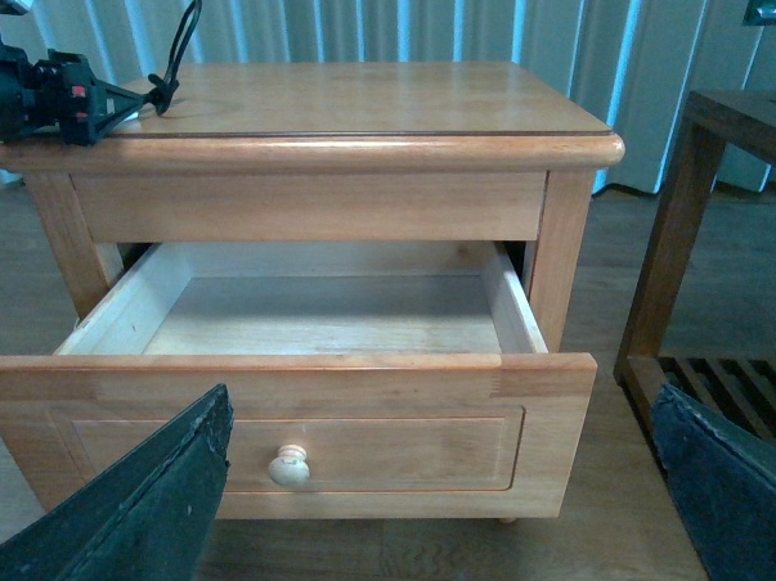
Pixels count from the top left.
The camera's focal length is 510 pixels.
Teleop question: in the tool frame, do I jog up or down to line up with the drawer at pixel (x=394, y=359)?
For pointing at the drawer at pixel (x=394, y=359), the required vertical shift in gripper coordinates is down.
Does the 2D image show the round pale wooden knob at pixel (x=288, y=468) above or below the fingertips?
In the 2D image, the round pale wooden knob at pixel (x=288, y=468) is below the fingertips.
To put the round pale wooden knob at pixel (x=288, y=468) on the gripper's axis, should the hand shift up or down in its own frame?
For pointing at the round pale wooden knob at pixel (x=288, y=468), the required vertical shift in the tool frame is down.
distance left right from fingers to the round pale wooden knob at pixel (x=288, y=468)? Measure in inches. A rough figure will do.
Measured sideways from the fingers, the position of the round pale wooden knob at pixel (x=288, y=468) is 3 in to the left.
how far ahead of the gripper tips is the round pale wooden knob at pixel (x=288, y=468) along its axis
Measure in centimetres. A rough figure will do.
In the gripper's forward direction, the gap from the tips to the round pale wooden knob at pixel (x=288, y=468) measures 14 cm.
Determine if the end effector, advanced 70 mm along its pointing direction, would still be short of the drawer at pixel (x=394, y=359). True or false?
True.
